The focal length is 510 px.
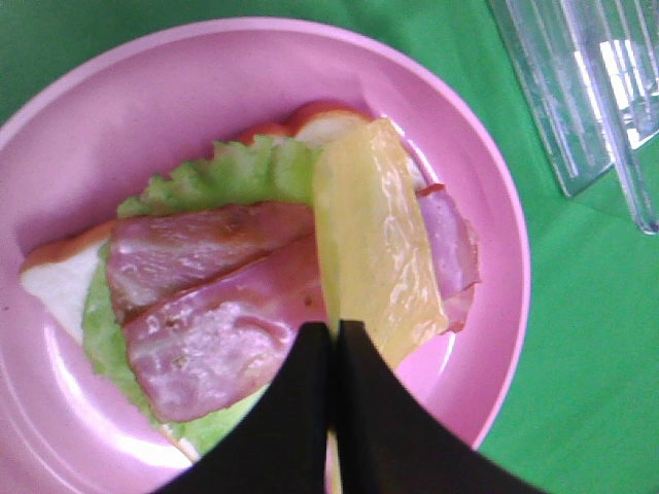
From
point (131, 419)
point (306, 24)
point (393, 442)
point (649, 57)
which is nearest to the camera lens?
point (393, 442)

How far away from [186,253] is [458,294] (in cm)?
10.2

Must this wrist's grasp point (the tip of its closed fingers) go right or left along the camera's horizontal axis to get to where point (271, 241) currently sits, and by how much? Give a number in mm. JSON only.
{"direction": "left", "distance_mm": 18}

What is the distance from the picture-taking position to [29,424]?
171 millimetres

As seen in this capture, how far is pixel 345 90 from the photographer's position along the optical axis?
0.605ft

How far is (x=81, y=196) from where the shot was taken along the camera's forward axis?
0.17 metres

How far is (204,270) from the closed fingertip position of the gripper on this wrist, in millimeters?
58

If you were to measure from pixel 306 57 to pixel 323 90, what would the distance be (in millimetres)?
16

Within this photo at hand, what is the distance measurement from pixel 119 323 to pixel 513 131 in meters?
0.18

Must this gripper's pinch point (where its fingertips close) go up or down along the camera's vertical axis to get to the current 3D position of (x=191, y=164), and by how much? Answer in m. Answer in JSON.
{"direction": "up", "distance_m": 0.050}

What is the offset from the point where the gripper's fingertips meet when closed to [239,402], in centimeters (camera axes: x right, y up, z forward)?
(-3.1, -3.1, 5.9)

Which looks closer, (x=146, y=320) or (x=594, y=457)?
(x=146, y=320)

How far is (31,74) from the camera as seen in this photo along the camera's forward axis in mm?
162

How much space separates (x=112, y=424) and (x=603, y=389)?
25.4cm

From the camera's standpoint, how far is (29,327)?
0.558 ft

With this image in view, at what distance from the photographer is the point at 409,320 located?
166mm

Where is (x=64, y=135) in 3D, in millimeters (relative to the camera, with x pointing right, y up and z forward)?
(-79, 27, 153)

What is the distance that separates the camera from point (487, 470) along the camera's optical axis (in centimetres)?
6.3

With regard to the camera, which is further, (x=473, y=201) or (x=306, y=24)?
(x=473, y=201)

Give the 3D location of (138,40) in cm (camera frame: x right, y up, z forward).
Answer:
(-5.2, 5.1, 14.1)

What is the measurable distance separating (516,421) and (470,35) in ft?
0.64

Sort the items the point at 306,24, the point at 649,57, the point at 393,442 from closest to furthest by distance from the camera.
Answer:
1. the point at 393,442
2. the point at 306,24
3. the point at 649,57

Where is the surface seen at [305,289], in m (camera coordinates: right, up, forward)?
(-0.008, -0.022, 0.172)

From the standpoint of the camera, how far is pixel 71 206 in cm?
16.5

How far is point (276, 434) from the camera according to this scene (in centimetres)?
7.3

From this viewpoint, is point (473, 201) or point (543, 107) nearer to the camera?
point (473, 201)

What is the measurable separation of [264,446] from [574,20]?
0.588 feet
